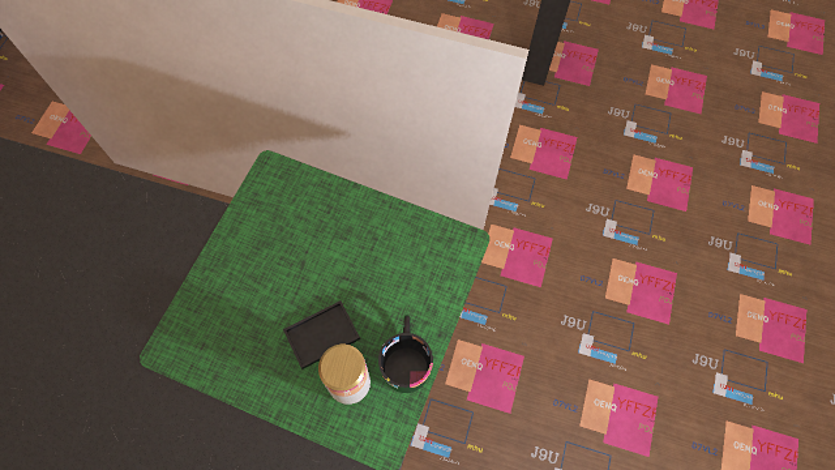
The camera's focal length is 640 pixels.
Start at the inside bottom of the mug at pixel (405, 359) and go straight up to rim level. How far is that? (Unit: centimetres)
6.6 cm
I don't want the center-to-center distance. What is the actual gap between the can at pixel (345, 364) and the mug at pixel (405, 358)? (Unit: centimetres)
1.8 cm
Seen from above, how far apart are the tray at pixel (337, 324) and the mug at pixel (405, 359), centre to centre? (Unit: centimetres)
14.6 cm
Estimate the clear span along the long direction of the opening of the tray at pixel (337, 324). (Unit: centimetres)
9.5 cm
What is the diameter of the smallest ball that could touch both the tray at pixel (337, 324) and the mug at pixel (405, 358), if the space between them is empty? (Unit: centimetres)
5.0 cm
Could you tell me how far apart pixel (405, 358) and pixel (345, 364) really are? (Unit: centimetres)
15.0 cm
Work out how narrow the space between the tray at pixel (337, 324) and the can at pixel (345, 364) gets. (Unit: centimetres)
2.1 cm
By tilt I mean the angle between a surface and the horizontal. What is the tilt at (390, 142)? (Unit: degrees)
90 degrees
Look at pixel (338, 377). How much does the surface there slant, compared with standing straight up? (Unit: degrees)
90 degrees
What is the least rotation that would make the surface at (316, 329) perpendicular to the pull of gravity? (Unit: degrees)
0 degrees
